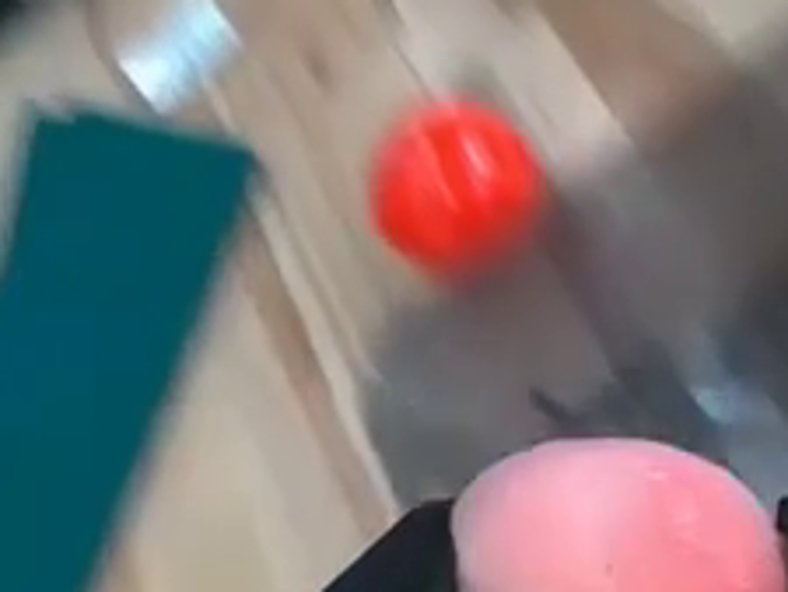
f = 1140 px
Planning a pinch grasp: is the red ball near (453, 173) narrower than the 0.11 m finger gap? Yes.
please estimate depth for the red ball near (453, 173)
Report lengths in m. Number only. 0.358
